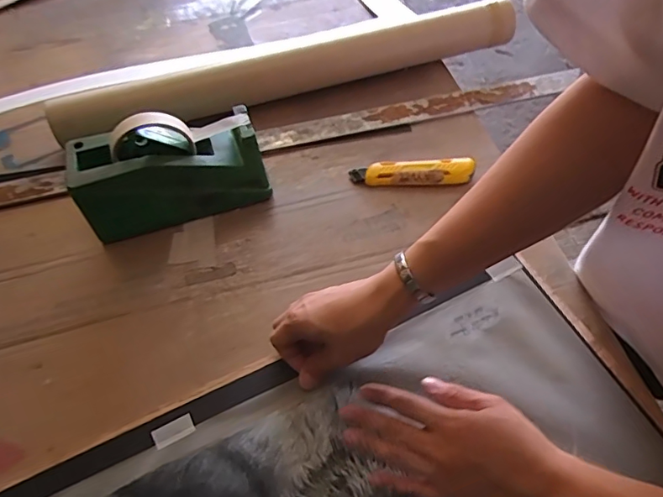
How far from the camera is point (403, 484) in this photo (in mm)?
417

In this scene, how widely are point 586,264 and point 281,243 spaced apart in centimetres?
31.4

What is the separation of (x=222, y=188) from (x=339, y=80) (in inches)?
10.27

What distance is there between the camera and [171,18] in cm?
85.5

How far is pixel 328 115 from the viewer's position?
0.69 metres

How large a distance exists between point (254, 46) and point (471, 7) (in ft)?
1.02

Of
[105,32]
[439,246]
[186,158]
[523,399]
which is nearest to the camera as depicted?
[439,246]

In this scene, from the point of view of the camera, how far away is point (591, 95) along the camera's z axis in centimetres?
36.1

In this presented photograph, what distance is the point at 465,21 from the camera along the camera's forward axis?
0.73 metres

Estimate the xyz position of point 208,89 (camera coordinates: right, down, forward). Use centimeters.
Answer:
(-16.0, -20.7, 67.7)

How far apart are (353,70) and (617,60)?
0.44 m

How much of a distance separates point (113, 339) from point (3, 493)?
15.6 centimetres

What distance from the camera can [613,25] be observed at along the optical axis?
0.32 meters

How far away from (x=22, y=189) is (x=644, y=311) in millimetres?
698

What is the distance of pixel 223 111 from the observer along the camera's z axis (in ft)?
2.32

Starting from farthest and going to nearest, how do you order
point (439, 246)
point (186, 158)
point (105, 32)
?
point (105, 32) → point (186, 158) → point (439, 246)

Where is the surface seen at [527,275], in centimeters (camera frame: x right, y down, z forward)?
(20.3, 2.8, 53.4)

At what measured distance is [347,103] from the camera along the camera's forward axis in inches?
27.79

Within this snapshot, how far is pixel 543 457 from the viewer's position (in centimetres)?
37.4

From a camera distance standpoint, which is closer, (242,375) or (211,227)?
(242,375)

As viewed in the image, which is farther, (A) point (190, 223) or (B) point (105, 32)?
(B) point (105, 32)

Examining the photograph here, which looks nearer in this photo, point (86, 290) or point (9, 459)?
point (9, 459)

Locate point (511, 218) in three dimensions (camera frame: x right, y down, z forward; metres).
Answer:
(0.138, -0.023, 0.395)
